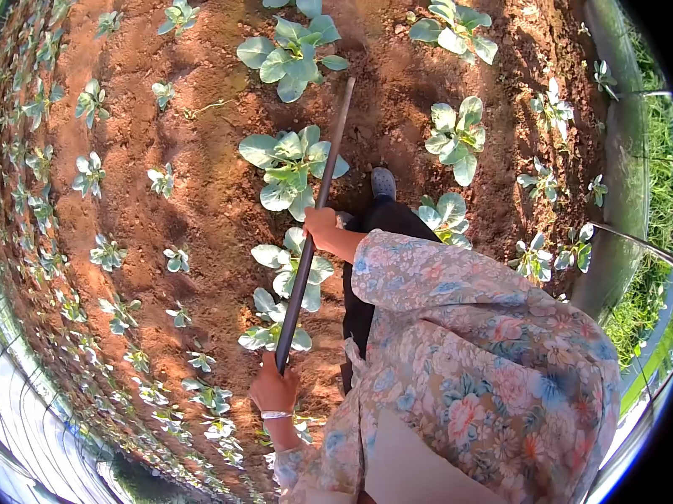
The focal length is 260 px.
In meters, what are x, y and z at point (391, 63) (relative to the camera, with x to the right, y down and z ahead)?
(0.271, -0.815, 0.892)

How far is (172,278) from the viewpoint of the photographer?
1258 millimetres

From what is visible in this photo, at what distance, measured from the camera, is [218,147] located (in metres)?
1.032

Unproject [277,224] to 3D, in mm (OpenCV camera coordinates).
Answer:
(-261, -123, 1132)

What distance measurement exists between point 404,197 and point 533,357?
3.502 ft

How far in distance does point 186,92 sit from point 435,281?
1.201 meters

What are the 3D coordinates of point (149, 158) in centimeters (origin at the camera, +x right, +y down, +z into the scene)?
(-94.7, -48.1, 100.1)

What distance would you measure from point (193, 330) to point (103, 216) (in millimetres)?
907

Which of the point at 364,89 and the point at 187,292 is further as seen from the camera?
the point at 187,292

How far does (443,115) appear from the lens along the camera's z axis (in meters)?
0.820

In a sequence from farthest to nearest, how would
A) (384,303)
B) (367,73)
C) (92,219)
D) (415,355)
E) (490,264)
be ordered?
1. (92,219)
2. (367,73)
3. (384,303)
4. (490,264)
5. (415,355)

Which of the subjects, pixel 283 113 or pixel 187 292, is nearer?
pixel 283 113

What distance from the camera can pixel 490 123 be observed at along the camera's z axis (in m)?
0.971

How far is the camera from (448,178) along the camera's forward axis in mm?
1043

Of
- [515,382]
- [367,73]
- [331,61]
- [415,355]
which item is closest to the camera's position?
[515,382]

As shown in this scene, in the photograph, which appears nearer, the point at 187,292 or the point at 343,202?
the point at 343,202

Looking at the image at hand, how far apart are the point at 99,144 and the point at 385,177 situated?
60.97 inches

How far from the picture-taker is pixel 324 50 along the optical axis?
818 millimetres

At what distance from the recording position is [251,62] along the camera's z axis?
74.4 centimetres

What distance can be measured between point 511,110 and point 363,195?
3.012 ft

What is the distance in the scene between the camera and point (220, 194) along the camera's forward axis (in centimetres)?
113.7

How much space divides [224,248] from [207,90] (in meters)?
0.801

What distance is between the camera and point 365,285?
1.411ft
